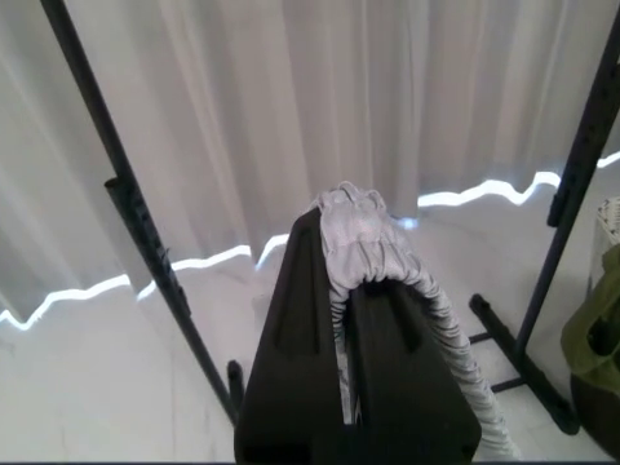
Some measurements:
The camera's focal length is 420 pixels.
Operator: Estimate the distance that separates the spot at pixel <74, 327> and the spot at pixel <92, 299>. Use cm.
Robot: around 11 cm
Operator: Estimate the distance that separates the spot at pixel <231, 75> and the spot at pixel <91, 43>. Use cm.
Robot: around 34 cm
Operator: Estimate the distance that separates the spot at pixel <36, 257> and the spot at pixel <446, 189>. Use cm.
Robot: around 137 cm
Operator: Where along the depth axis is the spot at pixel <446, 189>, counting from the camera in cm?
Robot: around 152 cm
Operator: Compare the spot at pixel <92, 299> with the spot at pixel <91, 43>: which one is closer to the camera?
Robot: the spot at pixel <91, 43>
